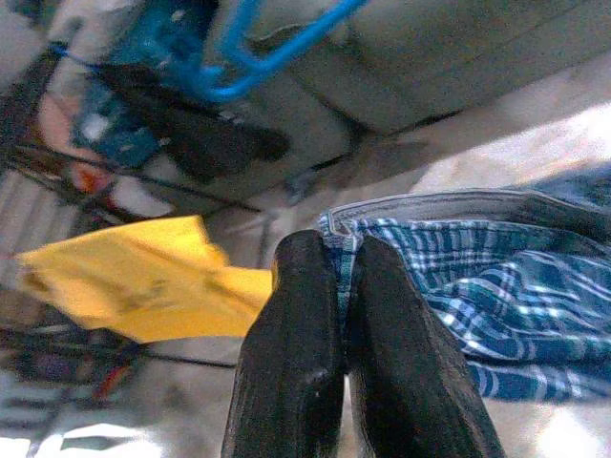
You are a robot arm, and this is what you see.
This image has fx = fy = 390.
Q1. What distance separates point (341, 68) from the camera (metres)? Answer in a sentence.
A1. Point (341, 68) lies at roughly 0.867 metres from the camera.

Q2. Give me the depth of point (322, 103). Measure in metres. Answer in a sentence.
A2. From the viewpoint of this photo, point (322, 103) is 0.983 metres away.

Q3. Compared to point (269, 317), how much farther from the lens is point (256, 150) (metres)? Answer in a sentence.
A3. Point (256, 150) sits deeper in the scene than point (269, 317), by 0.797 metres.

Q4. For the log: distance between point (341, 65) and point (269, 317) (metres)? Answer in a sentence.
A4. The segment joining point (341, 65) and point (269, 317) has a length of 0.885 metres.

